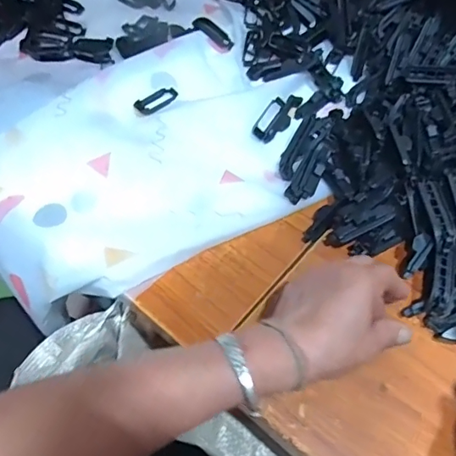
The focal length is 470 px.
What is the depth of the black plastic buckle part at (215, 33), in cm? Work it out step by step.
Endpoints: (194, 20), (232, 47)
True span ≈ 5.8 cm
Span in pixels = sqrt((232 - 194)^2 + (47 - 20)^2) = 47 px
Depth = focal length * true span / span in pixels = 470 * 5.8 / 47 = 58.0 cm
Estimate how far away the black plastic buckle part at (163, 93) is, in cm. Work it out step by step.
Endpoints: (136, 110), (176, 91)
True span ≈ 4.9 cm
Span in pixels = sqrt((176 - 136)^2 + (110 - 91)^2) = 44 px
Depth = focal length * true span / span in pixels = 470 * 4.9 / 44 = 52.3 cm
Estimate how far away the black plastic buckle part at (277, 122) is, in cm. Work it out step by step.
Endpoints: (293, 95), (260, 140)
True span ≈ 6.3 cm
Span in pixels = sqrt((293 - 260)^2 + (140 - 95)^2) = 56 px
Depth = focal length * true span / span in pixels = 470 * 6.3 / 56 = 52.9 cm
